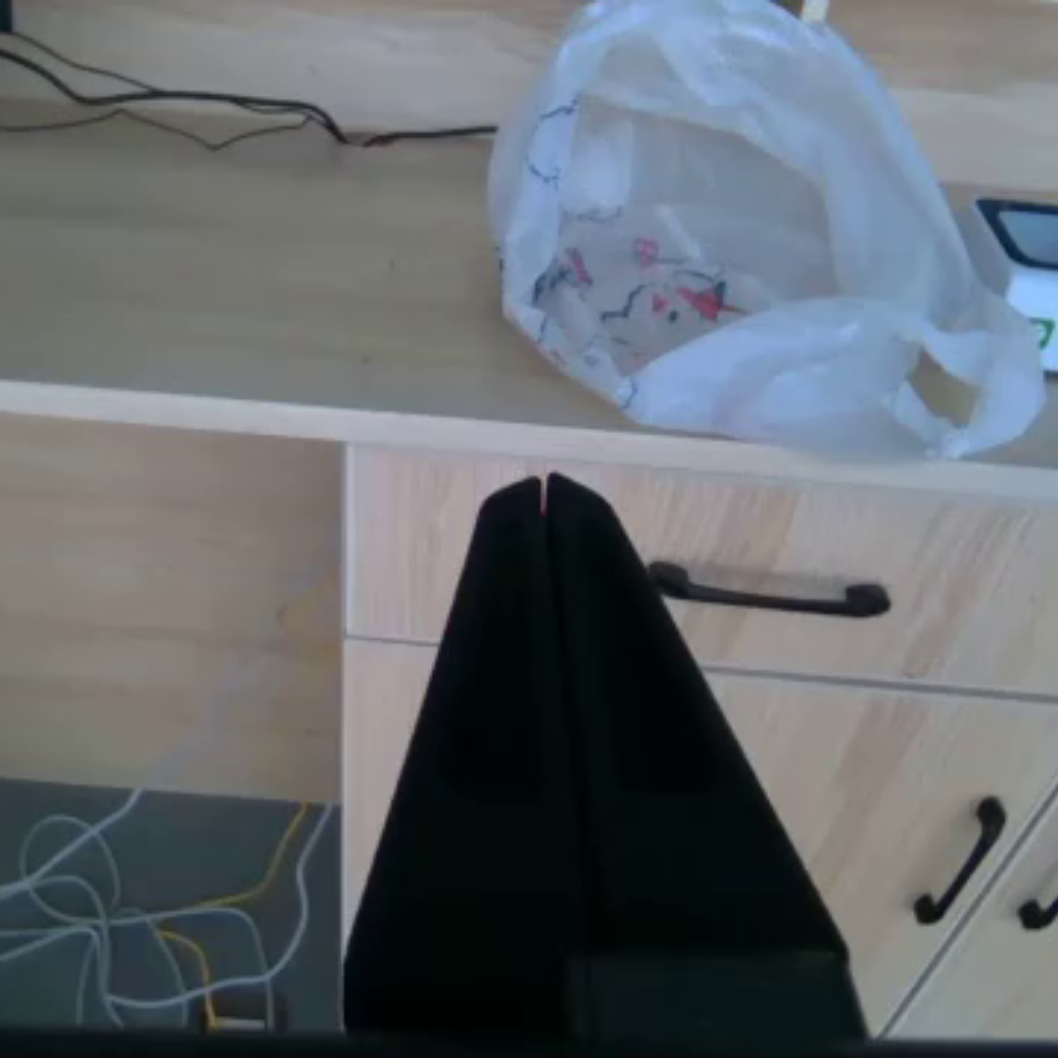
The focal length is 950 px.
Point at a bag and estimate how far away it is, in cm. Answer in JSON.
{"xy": [742, 221], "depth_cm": 63.2}
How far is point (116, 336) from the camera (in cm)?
47.8
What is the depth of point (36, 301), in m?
0.50
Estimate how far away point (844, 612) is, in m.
0.52
